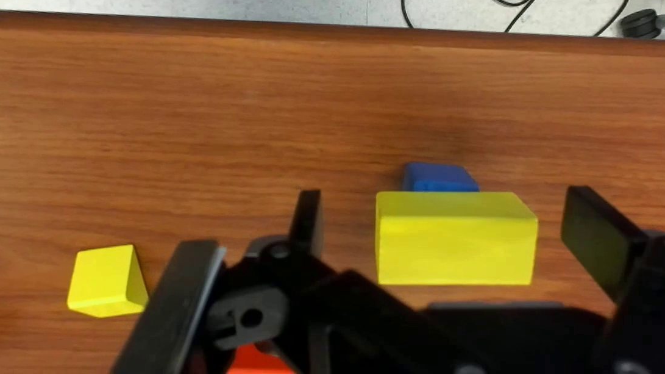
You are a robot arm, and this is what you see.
farther of the blue block at pixel x=439, y=177 and the yellow block at pixel x=455, y=249 - the blue block
the yellow block at pixel x=455, y=249 width, estimated - 3.4 centimetres
length of the yellow block at pixel x=455, y=249 - 5.6 centimetres
